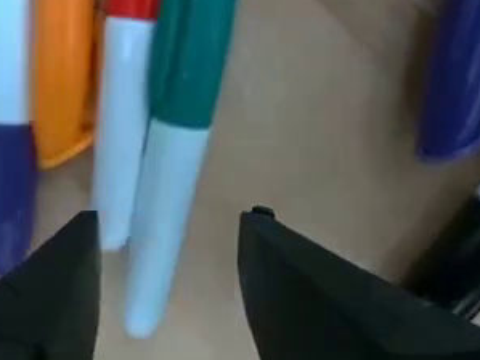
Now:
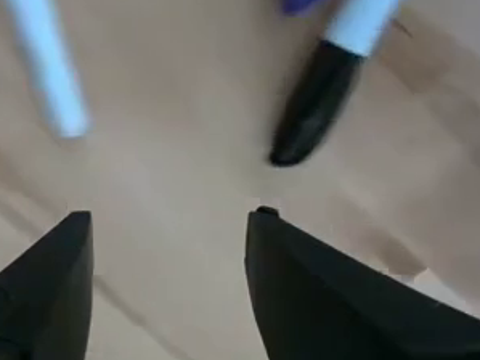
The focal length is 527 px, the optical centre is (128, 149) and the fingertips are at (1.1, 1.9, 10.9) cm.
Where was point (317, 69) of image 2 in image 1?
[463, 235]
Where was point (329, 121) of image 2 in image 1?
[477, 305]
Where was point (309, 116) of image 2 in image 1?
[458, 298]
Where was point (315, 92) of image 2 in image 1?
[457, 267]
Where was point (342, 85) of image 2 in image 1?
out of view
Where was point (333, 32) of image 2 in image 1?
out of view
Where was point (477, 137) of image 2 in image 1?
out of view
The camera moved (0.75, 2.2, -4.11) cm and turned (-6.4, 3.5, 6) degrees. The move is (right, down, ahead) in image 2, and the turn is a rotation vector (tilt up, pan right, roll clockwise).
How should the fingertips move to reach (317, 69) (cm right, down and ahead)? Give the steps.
Same point in image 1: (463, 235)
Lens distortion: small
With the camera's turn undone = (463, 235) rotated by (6.4, -3.5, -6) degrees = (421, 141)
Parallax in x = 421 - 317 = 104 px
Pixels from centre = 421 - 128 = 293 px
Depth = (focal length * move right - pixels from centre * move ahead) / parallax = (527 * 0.75 - 293 * (-4.11)) / 104 = (395.25 - (-1204.23)) / 104 = 1599.48 / 104 = 15.4 cm
Right of the camera = (x - centre x) * depth / focal length = (317 - 128) * 15.4 / 527 = 5.5 cm
Down from the camera = (y - centre y) * depth / focal length = (69 - 149) * 15.4 / 527 = -2.3 cm
Offset = (right, down, depth) - fingertips = (5.5, -2.3, 15.4) - (1.1, 1.9, 10.9) = (4.4, -4.2, 4.5) cm
If I closed now, would that point be between the fingertips? no
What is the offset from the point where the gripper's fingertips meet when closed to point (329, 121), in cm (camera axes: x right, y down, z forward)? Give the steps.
Same point in image 1: (477, 305)
Lens distortion: small
With the camera's turn undone = (477, 305) rotated by (6.4, -3.5, -6) degrees = (436, 205)
Parallax in x = 436 - 329 = 107 px
Pixels from centre = 436 - 128 = 308 px
Depth = (focal length * move right - pixels from centre * move ahead) / parallax = (527 * 0.75 - 308 * (-4.11)) / 107 = (395.25 - (-1265.88)) / 107 = 1661.13 / 107 = 15.5 cm
Right of the camera = (x - centre x) * depth / focal length = (329 - 128) * 15.5 / 527 = 5.9 cm
Down from the camera = (y - centre y) * depth / focal length = (121 - 149) * 15.5 / 527 = -0.8 cm
Offset = (right, down, depth) - fingertips = (5.9, -0.8, 15.5) - (1.1, 1.9, 10.9) = (4.8, -2.7, 4.6) cm
If I closed now, would that point be between the fingertips? no
